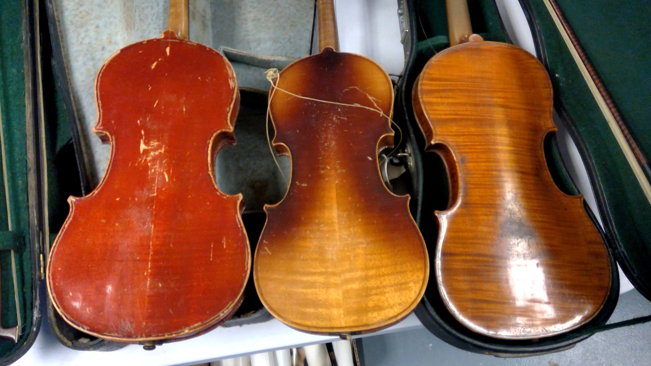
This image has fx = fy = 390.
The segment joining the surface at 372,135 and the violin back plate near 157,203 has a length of 28 centimetres.
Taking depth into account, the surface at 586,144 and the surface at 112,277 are 62 centimetres apart.
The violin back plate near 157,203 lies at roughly 45 centimetres from the camera.
